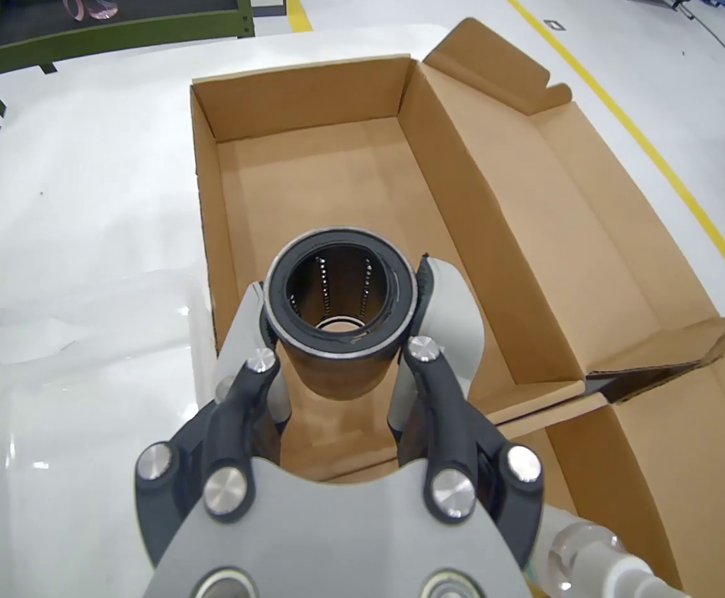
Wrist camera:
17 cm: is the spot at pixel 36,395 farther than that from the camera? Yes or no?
Yes

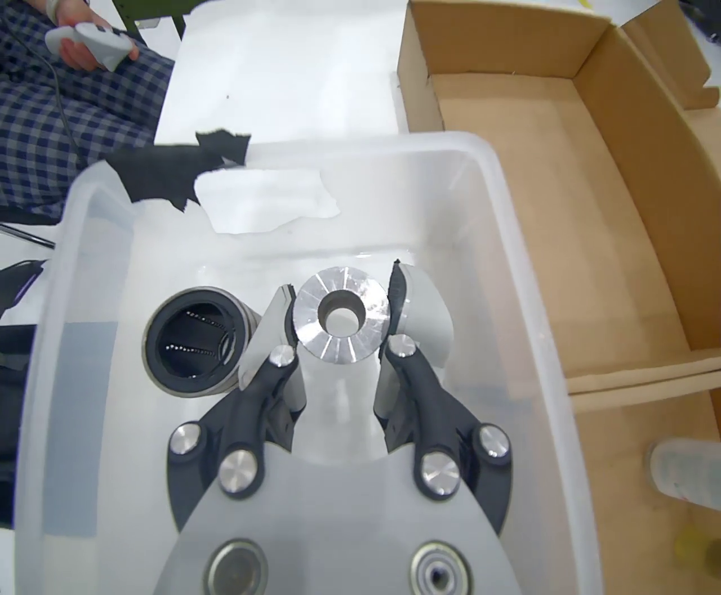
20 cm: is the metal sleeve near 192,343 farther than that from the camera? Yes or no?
No

